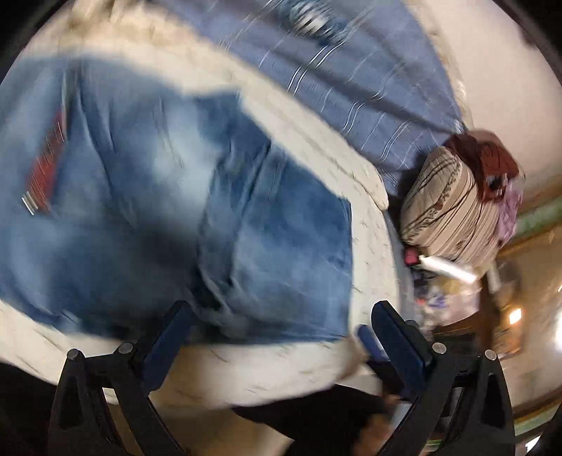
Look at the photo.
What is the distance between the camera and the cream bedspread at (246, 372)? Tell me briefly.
About 152 millimetres.

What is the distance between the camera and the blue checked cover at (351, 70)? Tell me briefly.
About 326 millimetres.

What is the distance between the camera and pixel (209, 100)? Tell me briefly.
About 174 millimetres.

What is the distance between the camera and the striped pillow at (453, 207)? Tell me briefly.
About 451 millimetres.

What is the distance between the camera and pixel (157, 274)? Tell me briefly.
About 113 millimetres.

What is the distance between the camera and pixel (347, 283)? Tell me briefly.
About 236 millimetres.

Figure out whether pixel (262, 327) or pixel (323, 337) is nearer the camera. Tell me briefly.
Pixel (262, 327), it seems.

